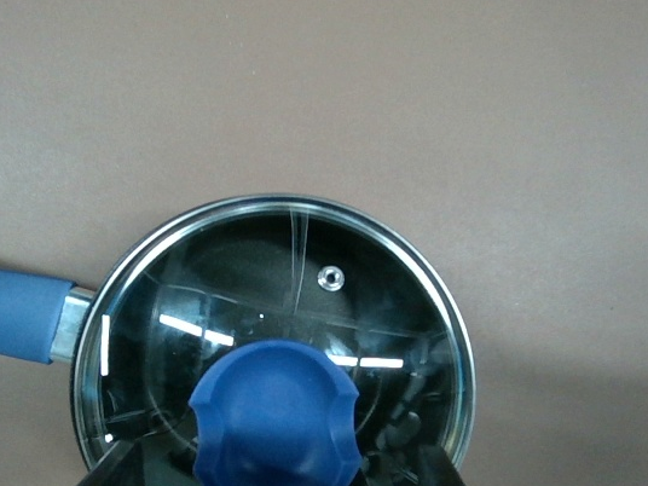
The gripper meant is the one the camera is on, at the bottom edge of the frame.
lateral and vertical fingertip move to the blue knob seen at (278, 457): 1 mm left / 5 mm up.
